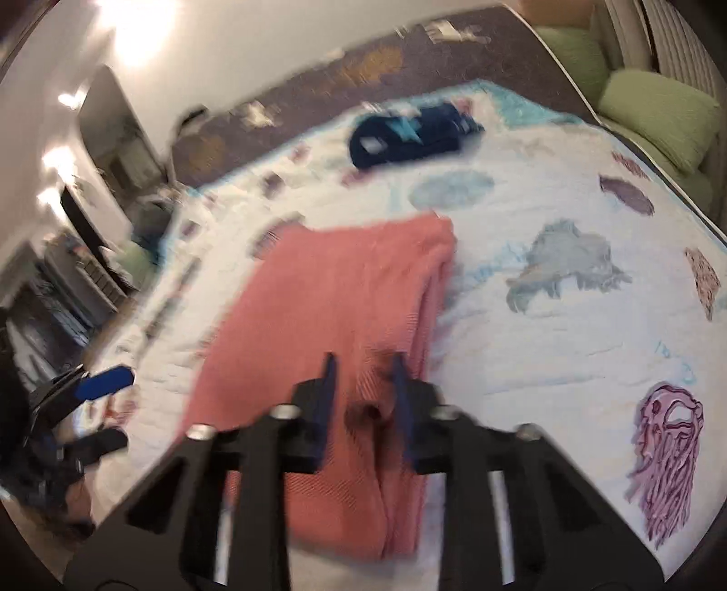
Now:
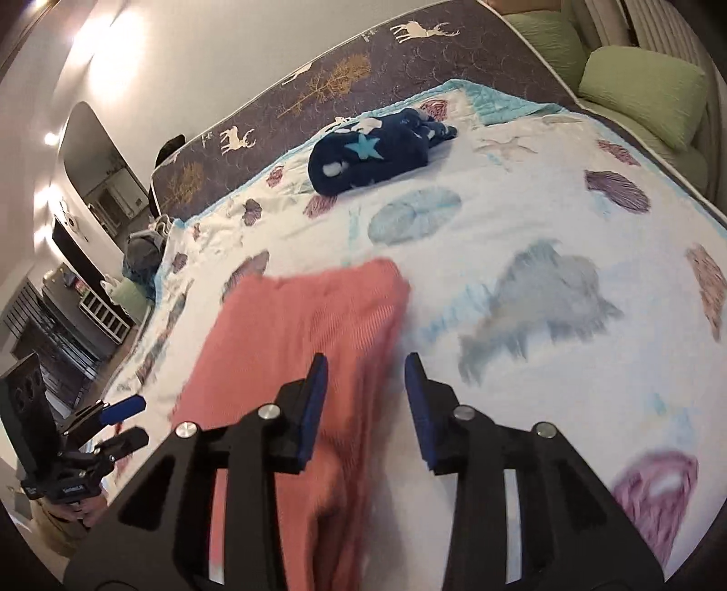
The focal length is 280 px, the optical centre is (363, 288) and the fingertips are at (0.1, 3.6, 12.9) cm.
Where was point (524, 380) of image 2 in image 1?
[560, 313]
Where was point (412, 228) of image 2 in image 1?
[452, 200]
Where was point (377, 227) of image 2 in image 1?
[419, 197]
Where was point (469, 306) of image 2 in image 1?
[511, 257]
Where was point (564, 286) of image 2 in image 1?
[585, 253]
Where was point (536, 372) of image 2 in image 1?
[569, 309]
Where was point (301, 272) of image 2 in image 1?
[346, 225]
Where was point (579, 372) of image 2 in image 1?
[602, 313]
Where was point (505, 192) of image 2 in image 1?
[532, 181]
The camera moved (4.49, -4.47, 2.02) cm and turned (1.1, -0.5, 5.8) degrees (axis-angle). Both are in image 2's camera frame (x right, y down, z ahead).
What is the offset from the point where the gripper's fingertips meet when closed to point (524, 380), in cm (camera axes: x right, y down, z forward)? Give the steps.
Match in image 1: (560, 313)
Lens distortion: too large to triangulate
Depth ≈ 13.2 cm
Right of the camera ≈ 9.0 cm
Down from the camera ≈ 5.2 cm
From the fingertips = (right, down, depth) - fingertips = (9.0, 5.2, 13.2) - (0.1, 3.6, 12.9) = (8.9, 1.6, 0.3) cm
Between the fingers? no
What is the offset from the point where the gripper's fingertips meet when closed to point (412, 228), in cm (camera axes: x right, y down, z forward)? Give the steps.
Match in image 1: (452, 200)
Lens distortion: too large to triangulate
Depth ≈ 28.2 cm
Right of the camera = (x - centre x) × depth / focal length = (412 - 363) × 28.2 / 280 = 4.9 cm
Down from the camera = (y - centre y) × depth / focal length = (228 - 288) × 28.2 / 280 = -6.0 cm
From the fingertips = (right, down, depth) - fingertips = (4.9, -6.0, 28.2) - (0.1, 3.6, 12.9) = (4.8, -9.6, 15.3) cm
Between the fingers? no
